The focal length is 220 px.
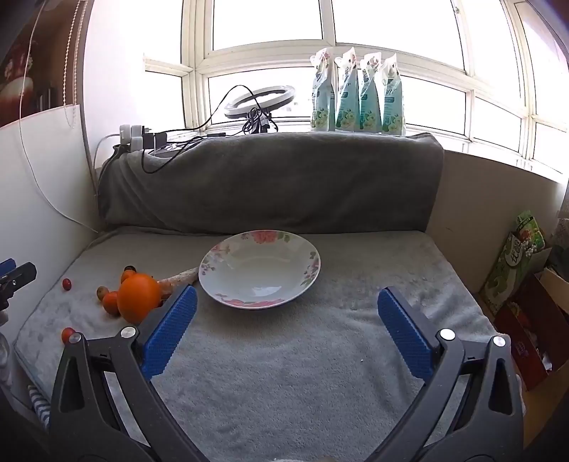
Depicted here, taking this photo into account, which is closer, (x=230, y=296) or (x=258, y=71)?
(x=230, y=296)

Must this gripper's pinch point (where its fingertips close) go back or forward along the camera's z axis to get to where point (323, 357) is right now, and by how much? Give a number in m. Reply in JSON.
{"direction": "forward", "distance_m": 0.073}

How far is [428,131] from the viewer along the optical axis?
95.5 centimetres

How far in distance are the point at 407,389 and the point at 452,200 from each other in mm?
406

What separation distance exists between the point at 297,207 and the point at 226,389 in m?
0.327

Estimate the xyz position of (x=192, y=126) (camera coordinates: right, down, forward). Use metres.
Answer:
(-0.505, -0.532, 1.026)

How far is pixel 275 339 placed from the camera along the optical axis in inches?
9.06

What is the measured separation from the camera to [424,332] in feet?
0.211

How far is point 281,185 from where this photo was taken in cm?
39.2

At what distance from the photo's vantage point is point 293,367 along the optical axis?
19.4cm

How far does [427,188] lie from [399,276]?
0.190 metres

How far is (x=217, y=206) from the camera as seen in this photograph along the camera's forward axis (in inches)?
16.20

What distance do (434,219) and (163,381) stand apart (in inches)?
21.90

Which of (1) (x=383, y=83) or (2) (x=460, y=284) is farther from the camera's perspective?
(1) (x=383, y=83)

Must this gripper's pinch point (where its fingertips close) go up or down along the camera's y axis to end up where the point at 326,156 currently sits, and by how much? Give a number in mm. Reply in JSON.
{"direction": "up", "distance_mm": 154}

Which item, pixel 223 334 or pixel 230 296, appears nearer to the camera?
pixel 223 334

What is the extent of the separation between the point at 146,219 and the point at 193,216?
15.2 centimetres

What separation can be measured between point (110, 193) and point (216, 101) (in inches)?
33.93

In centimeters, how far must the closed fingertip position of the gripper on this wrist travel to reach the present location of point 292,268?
20.3

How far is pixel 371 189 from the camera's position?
15.03 inches

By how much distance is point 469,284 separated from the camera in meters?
0.475

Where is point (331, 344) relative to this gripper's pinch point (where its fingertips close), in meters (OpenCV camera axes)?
(0.050, 0.098, 0.088)

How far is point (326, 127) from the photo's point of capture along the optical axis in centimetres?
49.3

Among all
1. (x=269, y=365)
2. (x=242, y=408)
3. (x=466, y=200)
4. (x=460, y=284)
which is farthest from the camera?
(x=466, y=200)

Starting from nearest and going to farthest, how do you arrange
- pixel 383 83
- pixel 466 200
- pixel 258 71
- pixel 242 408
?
pixel 242 408 < pixel 466 200 < pixel 383 83 < pixel 258 71

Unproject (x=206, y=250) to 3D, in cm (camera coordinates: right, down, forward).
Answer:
(-15.2, 5.0, 40.0)

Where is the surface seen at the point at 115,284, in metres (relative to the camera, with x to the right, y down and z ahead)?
(-0.319, 0.112, 0.306)
